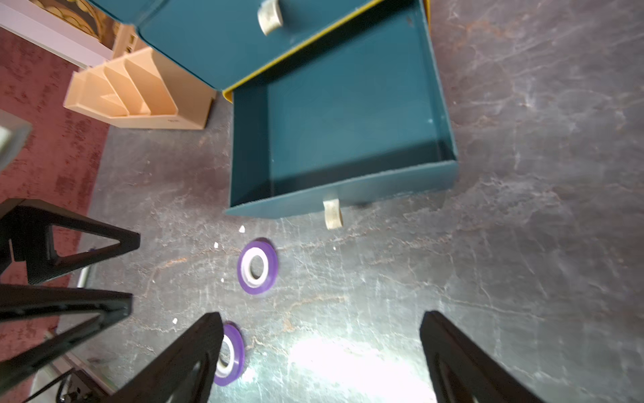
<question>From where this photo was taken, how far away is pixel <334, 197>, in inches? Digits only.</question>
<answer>7.2</answer>
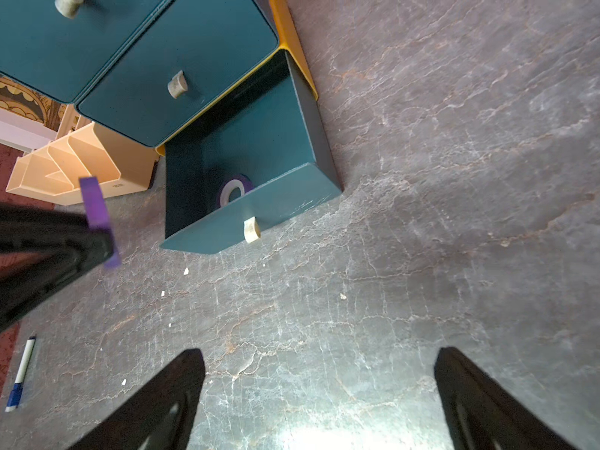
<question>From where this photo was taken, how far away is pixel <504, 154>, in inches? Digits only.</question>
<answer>7.2</answer>
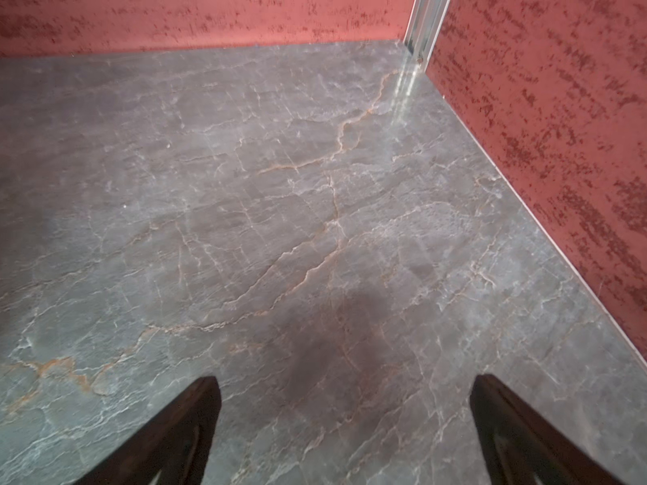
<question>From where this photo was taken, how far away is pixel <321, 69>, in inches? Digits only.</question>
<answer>12.4</answer>
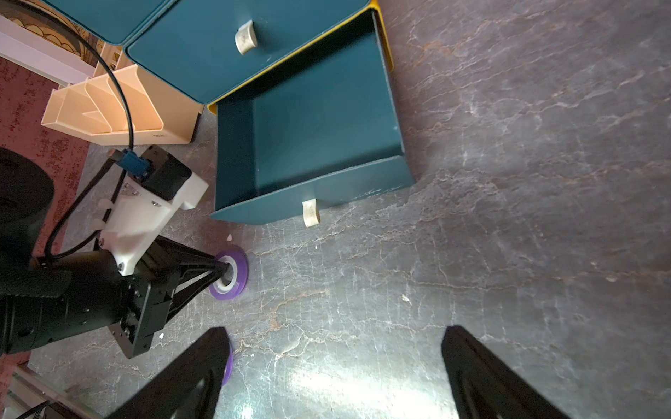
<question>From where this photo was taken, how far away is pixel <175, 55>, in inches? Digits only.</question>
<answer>7.5</answer>
